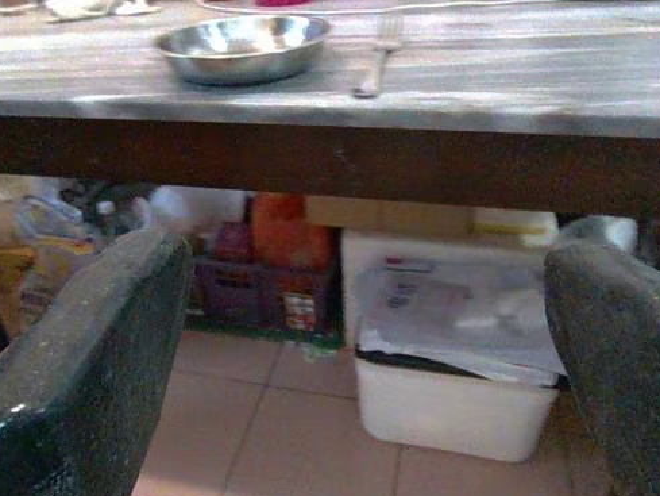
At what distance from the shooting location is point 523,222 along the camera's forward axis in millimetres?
997

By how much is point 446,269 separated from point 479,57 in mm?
527

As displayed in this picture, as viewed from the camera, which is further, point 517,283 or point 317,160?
point 517,283

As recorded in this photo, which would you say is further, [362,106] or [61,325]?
[362,106]

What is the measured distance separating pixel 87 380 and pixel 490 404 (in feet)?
2.944

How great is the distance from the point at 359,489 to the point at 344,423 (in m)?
0.133

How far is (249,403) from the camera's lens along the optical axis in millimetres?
1085

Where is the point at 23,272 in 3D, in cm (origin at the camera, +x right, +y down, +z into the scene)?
(-74.3, 5.8, 129.1)

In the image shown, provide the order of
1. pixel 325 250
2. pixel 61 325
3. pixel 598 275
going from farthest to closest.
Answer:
pixel 325 250
pixel 598 275
pixel 61 325

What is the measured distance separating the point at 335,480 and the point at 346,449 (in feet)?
0.202

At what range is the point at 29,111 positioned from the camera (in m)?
0.464

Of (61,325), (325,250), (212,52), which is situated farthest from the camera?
(325,250)

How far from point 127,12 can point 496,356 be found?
72.8 centimetres

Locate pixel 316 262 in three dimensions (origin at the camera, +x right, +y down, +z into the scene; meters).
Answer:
(-0.029, 0.029, 1.118)

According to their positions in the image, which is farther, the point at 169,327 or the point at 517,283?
the point at 517,283

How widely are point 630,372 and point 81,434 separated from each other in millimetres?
72

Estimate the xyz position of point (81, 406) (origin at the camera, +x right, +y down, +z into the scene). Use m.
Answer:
(-0.028, 0.018, 0.061)

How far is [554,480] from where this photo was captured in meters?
0.931

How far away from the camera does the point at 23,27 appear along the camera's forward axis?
2.314 feet

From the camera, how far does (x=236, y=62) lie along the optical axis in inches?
16.41

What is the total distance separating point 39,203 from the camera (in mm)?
1098

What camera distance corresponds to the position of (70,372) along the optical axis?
6.0 cm

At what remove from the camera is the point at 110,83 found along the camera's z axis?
472 mm
